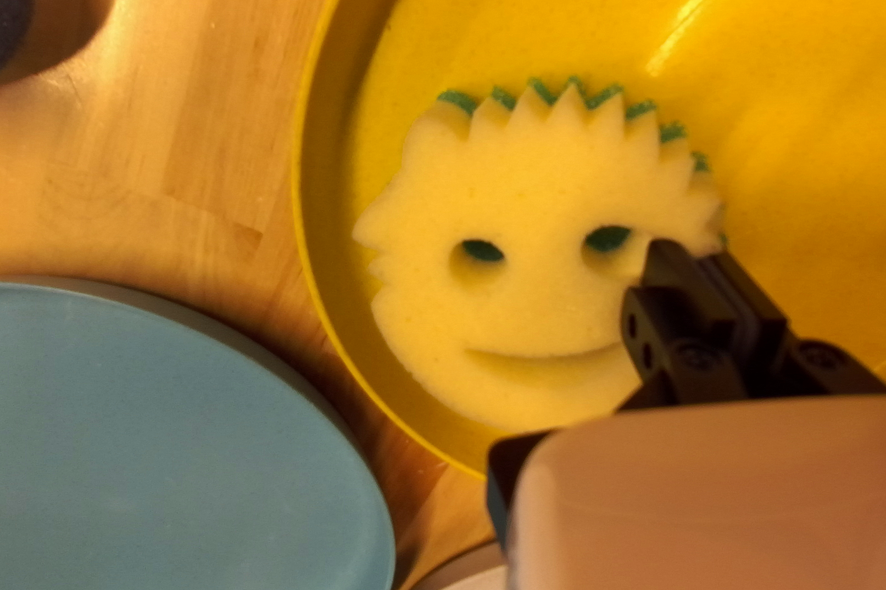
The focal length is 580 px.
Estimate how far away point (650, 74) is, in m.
0.173
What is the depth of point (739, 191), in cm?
19.1
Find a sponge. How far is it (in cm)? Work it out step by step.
Pixel: (519, 301)
Endpoints: (437, 399), (623, 94)
Span in pixels = √((623 - 437)² + (399 - 94)²) = 357 px
Physical span ≈ 10.0 cm
Depth = focal length × physical span / span in pixels = 580 × 10.0 / 357 = 16.2 cm
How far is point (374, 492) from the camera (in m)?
0.228
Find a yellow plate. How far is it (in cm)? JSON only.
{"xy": [847, 131], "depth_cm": 18.1}
